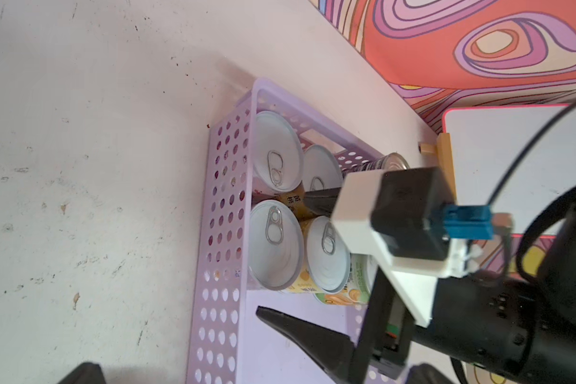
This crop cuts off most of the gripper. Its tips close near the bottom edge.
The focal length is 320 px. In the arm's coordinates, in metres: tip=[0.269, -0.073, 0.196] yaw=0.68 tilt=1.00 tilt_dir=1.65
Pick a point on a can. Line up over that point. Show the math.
Can: pixel (275, 244)
Going straight down, the gripper lands at: (84, 337)
Error right in the picture ≈ 0.131 m
Error up in the picture ≈ 0.069 m
Picture right, in the arm's axes = (cos(yaw), sin(yaw)) = (cos(0.68), sin(0.68)) = (0.778, 0.629)
Picture up, in the arm's axes = (-sin(yaw), cos(yaw)) = (-0.629, 0.778)
Move = error right × picture right + error up × picture up = 0.131 × (0.778, 0.629) + 0.069 × (-0.629, 0.778) = (0.059, 0.136) m
New position = tip + move = (0.269, -0.073) + (0.059, 0.136) = (0.328, 0.063) m
Distance to move = √(0.059² + 0.136²) = 0.148 m
Already lined up (within 0.02 m)? 0.148 ≥ 0.02, so no
